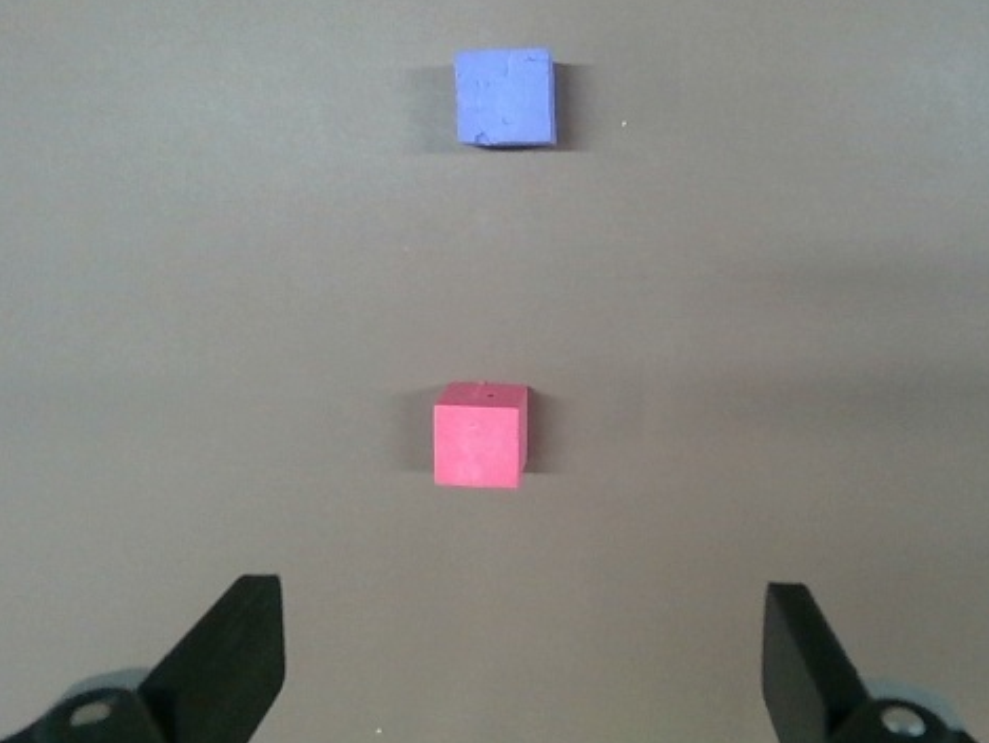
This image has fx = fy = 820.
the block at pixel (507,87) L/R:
Left
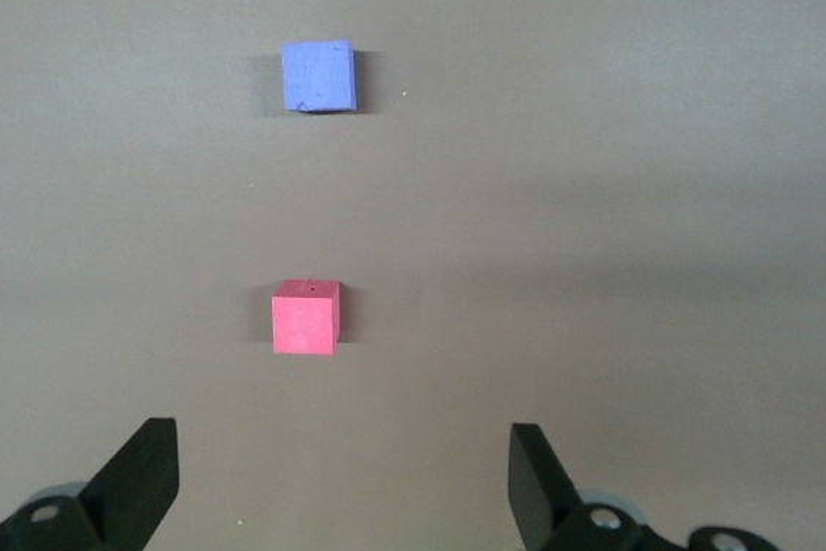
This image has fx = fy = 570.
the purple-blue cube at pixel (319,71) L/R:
Left
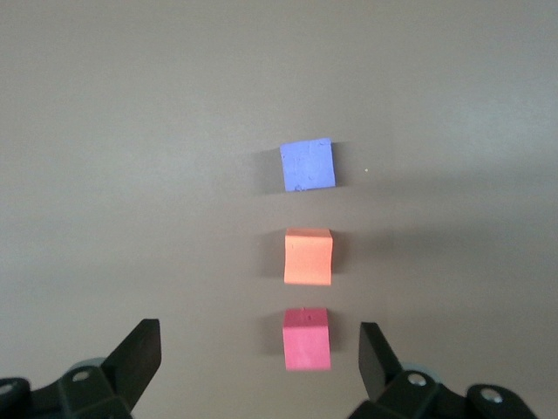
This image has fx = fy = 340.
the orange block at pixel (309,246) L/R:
Right
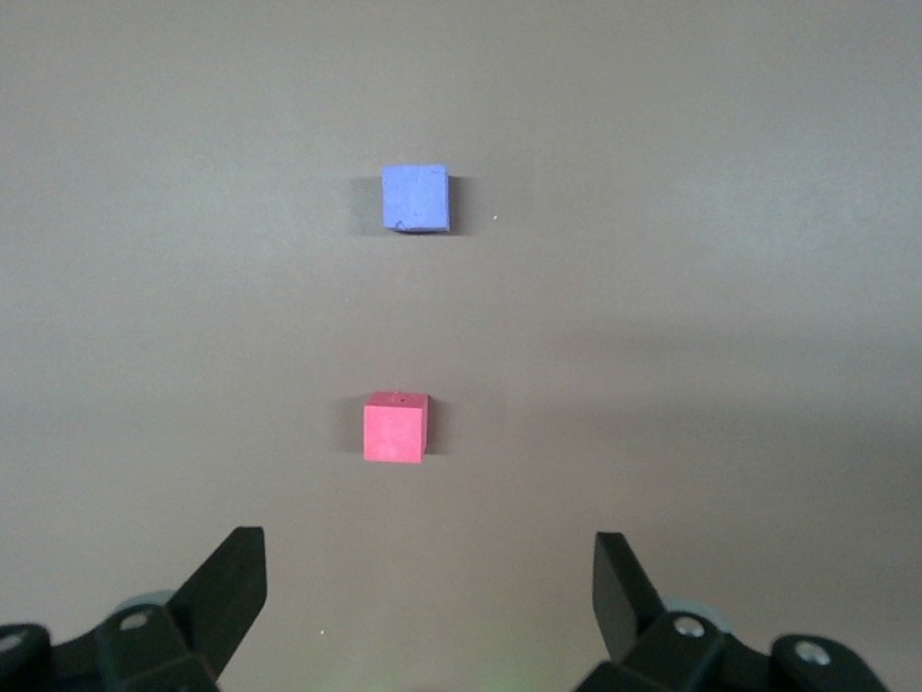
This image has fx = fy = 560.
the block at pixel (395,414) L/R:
Left
